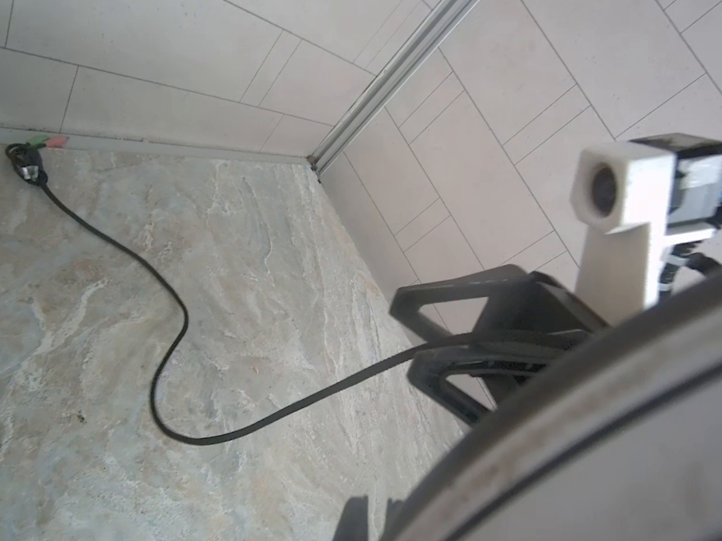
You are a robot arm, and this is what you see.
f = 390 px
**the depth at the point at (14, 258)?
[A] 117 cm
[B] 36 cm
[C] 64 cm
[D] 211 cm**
[B] 36 cm

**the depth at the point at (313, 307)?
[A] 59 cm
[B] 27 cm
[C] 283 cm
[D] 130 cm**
[A] 59 cm

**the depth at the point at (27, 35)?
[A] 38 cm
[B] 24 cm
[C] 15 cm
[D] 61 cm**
[A] 38 cm

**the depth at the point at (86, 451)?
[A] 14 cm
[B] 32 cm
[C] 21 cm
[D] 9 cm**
[B] 32 cm

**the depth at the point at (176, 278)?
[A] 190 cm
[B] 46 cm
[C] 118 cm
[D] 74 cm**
[B] 46 cm

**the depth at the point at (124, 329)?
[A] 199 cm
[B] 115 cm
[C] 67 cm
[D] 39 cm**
[D] 39 cm

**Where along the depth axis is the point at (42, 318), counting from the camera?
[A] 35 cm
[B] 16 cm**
[A] 35 cm

